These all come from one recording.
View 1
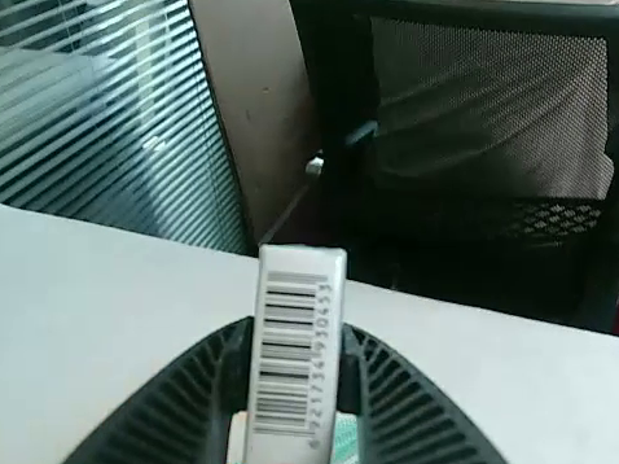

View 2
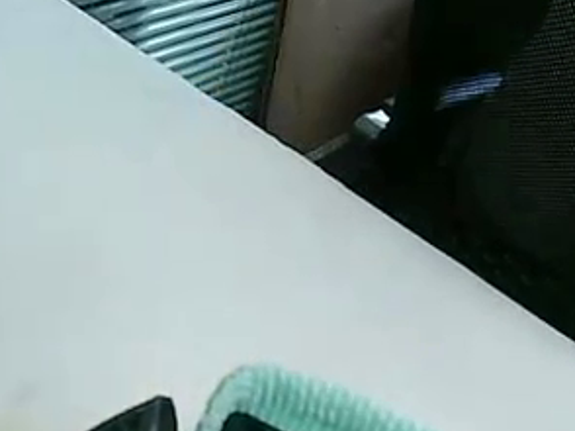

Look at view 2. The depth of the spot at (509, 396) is 0.336 metres.
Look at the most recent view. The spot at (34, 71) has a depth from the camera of 0.375 metres.
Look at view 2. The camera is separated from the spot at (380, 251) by 0.365 metres.
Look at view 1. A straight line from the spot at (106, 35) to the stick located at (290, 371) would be 1.139 metres long.
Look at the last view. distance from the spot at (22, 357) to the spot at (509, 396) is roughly 0.181 metres
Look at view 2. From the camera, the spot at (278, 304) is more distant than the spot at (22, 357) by 0.044 metres.
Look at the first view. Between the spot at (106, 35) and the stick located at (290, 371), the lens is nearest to the stick located at (290, 371).
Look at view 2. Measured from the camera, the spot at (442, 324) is 0.350 metres away.
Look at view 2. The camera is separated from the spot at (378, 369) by 0.327 metres.
